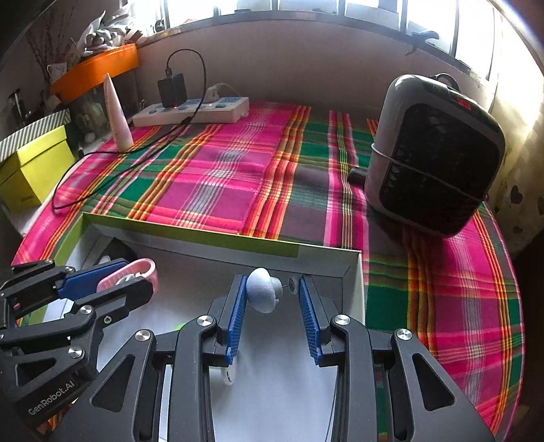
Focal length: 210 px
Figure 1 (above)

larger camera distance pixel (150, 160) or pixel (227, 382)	Pixel (150, 160).
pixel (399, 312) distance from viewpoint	0.122 metres.
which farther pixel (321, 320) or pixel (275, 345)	Pixel (275, 345).
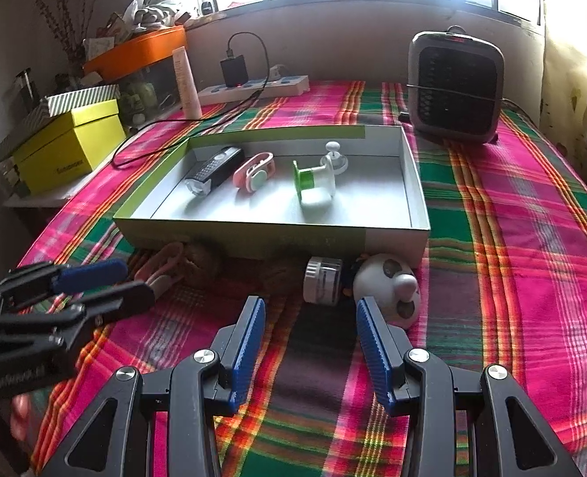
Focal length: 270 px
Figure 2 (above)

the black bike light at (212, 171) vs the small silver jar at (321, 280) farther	The black bike light.
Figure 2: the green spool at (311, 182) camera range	0.210 metres.
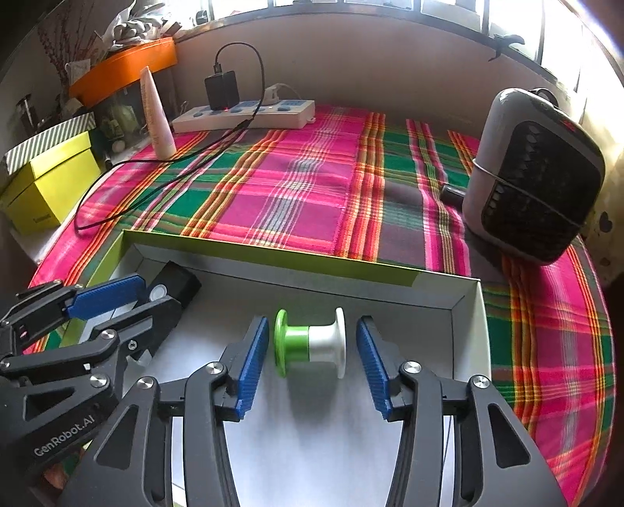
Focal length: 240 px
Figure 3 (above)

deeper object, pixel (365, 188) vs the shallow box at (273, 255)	Pixel (365, 188).
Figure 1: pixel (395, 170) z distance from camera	0.137 metres.
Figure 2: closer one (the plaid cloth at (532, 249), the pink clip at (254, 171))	The plaid cloth.
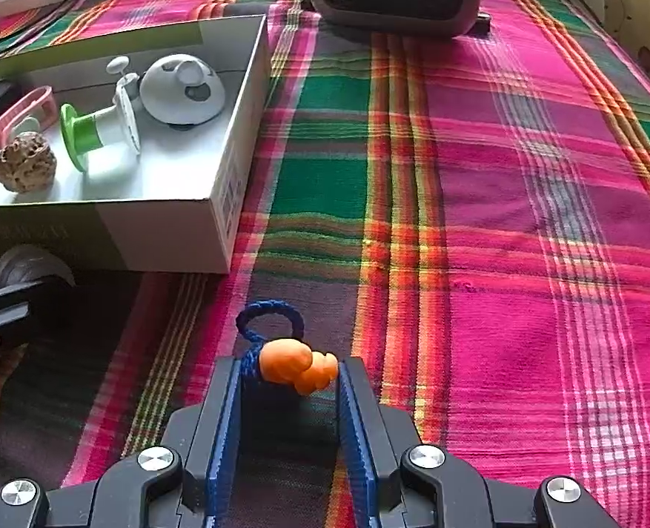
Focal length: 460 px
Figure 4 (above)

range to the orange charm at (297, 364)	0.112 metres.
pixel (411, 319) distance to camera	0.143 metres.
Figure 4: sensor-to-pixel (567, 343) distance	0.135 metres.
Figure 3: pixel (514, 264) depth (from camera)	0.150 metres.
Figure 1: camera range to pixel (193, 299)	0.131 metres.
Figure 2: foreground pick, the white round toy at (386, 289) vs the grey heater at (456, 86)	The white round toy.
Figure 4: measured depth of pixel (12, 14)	0.410 metres.
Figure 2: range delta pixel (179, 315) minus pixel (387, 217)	-0.033 metres.
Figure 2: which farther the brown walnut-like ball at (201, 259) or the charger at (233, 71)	The charger.
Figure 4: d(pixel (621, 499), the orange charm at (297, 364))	0.107 metres.
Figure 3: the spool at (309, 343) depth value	0.099 metres.
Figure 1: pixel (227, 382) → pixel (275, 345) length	0.039 metres.
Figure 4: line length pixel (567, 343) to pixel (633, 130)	0.167 metres.
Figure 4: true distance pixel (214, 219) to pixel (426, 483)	0.094 metres.
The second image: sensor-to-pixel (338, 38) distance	0.484 metres.
